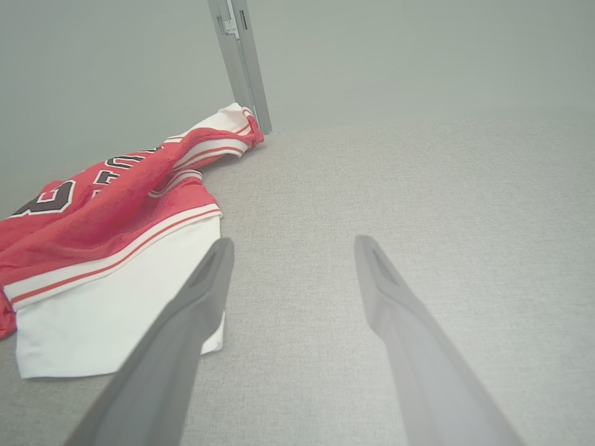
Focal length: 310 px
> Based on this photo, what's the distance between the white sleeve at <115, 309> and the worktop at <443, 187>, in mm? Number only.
273
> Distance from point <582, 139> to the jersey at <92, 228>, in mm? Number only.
462
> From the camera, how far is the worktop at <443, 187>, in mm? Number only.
266
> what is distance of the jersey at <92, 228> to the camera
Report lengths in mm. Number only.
231
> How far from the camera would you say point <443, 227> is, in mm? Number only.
229
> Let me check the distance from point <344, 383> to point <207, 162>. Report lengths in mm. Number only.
267
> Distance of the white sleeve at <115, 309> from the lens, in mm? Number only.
207
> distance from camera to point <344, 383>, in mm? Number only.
159
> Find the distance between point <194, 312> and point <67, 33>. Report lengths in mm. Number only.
860
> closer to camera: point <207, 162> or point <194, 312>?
point <194, 312>
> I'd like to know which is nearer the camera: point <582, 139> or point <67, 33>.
point <582, 139>
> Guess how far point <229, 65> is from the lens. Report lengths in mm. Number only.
671
